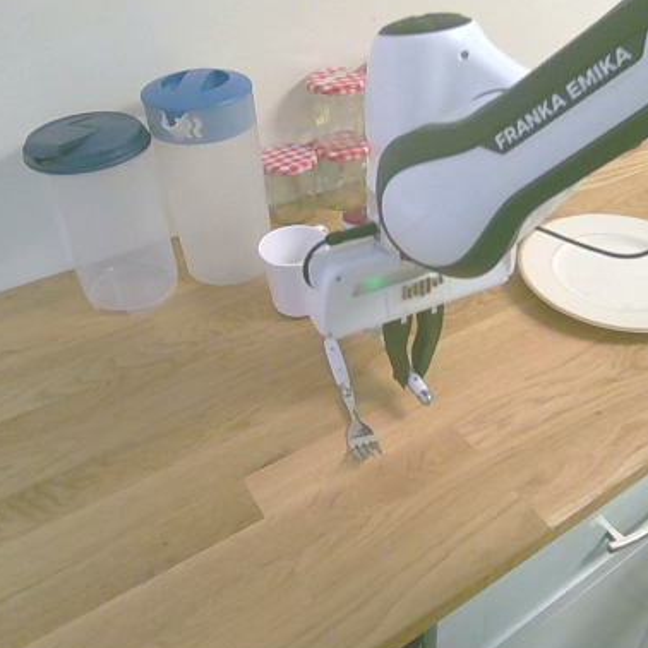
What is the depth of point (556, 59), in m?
0.33
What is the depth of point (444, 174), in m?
0.38
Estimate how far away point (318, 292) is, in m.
0.55
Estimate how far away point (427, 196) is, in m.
0.39
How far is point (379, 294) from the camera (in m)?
0.57
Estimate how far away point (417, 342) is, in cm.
65.2
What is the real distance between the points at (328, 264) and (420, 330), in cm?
13.7
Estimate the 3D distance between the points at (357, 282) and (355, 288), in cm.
0.7
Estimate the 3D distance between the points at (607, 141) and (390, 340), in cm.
35.4
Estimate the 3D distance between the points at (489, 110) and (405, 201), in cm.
7.3
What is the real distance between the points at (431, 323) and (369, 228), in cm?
13.0
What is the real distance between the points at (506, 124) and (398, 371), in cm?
35.8
